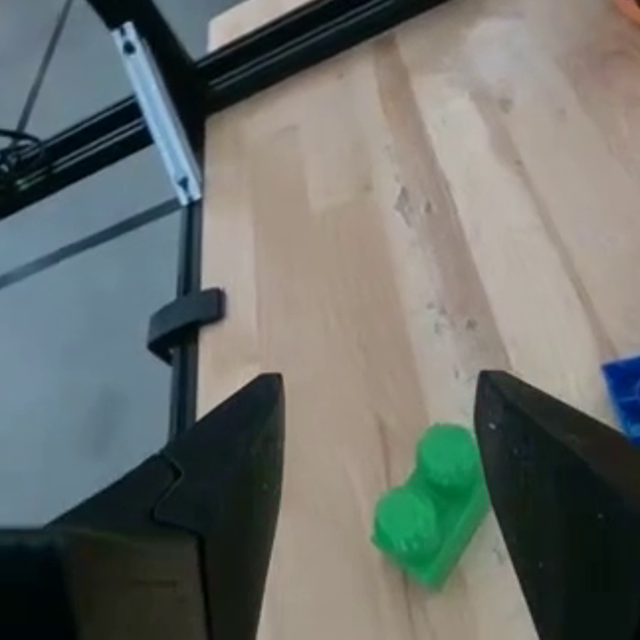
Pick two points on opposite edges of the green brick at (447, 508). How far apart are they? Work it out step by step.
Real size ≈ 3.7 cm
Edges: (404, 481), (477, 528)
Size in the image = √((477 − 404)² + (528 − 481)²) = 87 px
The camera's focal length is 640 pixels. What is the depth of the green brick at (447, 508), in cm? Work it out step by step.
Depth = focal length × real size / size in the image = 640 × 3.7 / 87 = 27.2 cm
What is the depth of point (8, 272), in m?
2.205
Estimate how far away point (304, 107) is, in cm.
52.5
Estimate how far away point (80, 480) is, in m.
1.508
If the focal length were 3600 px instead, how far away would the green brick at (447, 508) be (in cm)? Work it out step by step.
Depth = focal length × real size / size in the image = 3600 × 3.7 / 87 = 153.1 cm
